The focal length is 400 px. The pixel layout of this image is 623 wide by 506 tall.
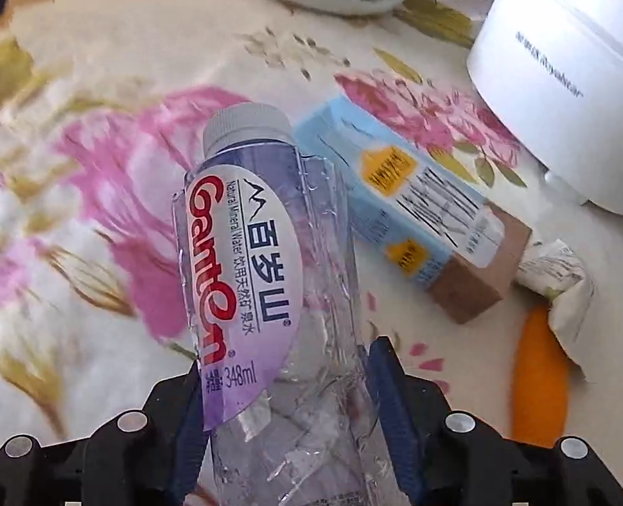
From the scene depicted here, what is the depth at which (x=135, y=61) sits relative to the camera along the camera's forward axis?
9.25 inches

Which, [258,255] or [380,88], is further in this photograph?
[380,88]

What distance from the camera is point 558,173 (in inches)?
9.88

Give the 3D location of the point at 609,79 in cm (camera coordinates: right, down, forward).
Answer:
(19.2, -11.0, 18.1)

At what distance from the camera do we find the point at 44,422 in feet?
0.366

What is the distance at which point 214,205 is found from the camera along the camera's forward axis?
10.9 cm

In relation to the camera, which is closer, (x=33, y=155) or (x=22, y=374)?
(x=22, y=374)

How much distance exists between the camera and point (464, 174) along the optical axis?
0.783 ft

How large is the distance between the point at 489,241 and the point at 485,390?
0.222ft

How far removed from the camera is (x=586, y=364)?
182mm

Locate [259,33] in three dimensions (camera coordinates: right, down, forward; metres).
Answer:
(-0.040, -0.177, 0.281)

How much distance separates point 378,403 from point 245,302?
4.5 cm

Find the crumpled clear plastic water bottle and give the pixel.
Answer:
(280, 345)

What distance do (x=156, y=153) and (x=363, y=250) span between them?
0.118m

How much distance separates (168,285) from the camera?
155 millimetres

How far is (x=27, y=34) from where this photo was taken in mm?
235

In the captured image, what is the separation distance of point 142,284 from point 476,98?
0.970ft

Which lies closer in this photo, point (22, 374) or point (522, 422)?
point (22, 374)
